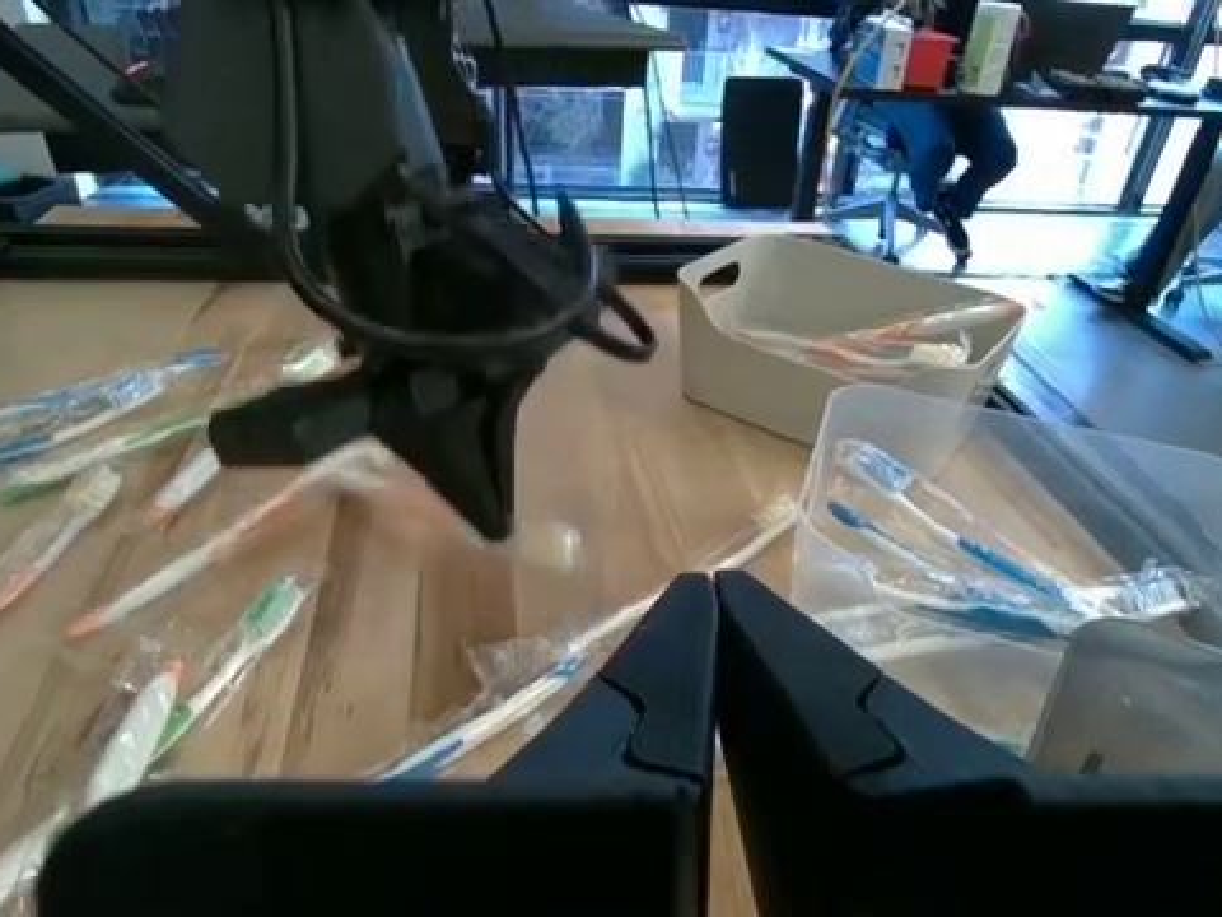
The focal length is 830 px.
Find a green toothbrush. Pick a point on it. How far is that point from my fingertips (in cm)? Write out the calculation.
Where the fingertips would meet: at (726, 600), depth ≈ 10.9 cm
Green toothbrush: at (268, 615), depth ≈ 34.8 cm
Forward = object depth - fingertip depth = 34.8 - 10.9 = 23.9 cm
Right of the fingertips ≈ -17.0 cm
Down from the fingertips ≈ 4.7 cm
Distance = √(forward² + right² + down²) = √(23.9² + (-17.0)² + 4.7²) = 29.7 cm
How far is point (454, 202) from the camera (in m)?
0.302
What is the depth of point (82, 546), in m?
0.381
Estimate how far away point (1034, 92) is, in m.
2.224
